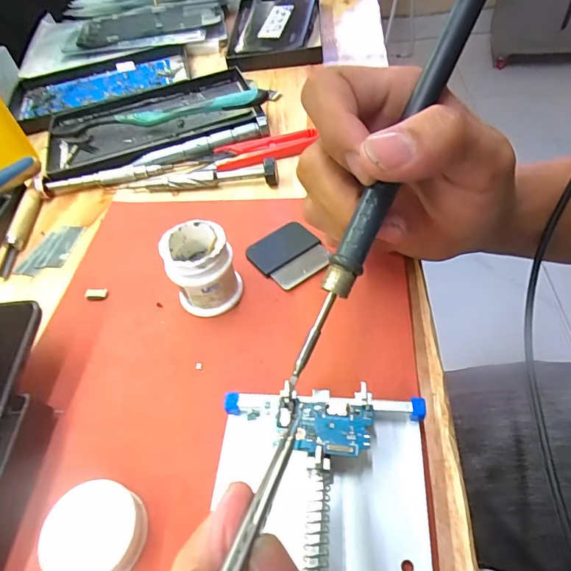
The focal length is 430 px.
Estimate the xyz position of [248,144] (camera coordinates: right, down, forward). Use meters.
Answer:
(-0.028, -0.108, 0.329)

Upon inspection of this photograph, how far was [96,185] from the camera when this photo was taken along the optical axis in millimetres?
323

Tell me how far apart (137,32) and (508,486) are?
1.708ft

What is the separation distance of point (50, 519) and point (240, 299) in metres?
0.125

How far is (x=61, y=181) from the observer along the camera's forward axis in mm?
319

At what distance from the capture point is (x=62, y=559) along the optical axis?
14.9 cm

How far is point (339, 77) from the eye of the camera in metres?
0.164

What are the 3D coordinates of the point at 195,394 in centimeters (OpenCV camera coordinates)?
(-4.2, 5.0, 19.9)

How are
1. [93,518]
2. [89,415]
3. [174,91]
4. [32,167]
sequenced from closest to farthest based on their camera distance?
[93,518] < [89,415] < [32,167] < [174,91]

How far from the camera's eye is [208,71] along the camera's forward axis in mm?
479

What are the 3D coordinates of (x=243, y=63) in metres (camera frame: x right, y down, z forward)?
(-0.041, -0.213, 0.411)

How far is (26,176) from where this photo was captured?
0.313 metres

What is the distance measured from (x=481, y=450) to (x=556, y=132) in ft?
6.002

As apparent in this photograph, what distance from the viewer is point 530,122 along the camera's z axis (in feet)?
5.575

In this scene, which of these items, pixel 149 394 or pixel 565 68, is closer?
pixel 149 394

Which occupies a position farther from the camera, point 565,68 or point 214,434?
point 565,68

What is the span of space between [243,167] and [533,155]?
1799 mm

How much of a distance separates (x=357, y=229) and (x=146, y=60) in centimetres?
39.6

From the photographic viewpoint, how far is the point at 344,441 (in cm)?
16.2

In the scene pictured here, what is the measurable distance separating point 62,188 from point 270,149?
0.521 feet

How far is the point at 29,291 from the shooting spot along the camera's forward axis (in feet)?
0.875

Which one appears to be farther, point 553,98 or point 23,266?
point 553,98

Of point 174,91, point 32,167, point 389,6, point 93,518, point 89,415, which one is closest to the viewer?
point 93,518
